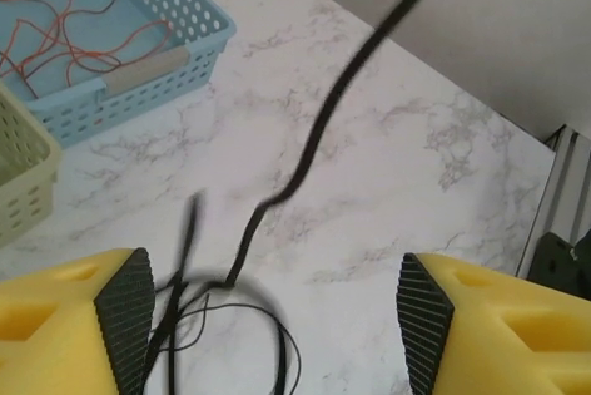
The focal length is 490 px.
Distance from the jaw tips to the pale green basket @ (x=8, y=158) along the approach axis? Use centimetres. The pale green basket @ (x=8, y=158) is 24.8 centimetres ahead.
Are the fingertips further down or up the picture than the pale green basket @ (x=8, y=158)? In the picture, the fingertips appear further down.
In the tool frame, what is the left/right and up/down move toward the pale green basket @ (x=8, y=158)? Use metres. To center the pale green basket @ (x=8, y=158) on the tool axis, the gripper moves 0.214 metres to the left and 0.137 metres down.
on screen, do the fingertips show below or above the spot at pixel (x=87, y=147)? In the image, the fingertips are below the spot at pixel (x=87, y=147).
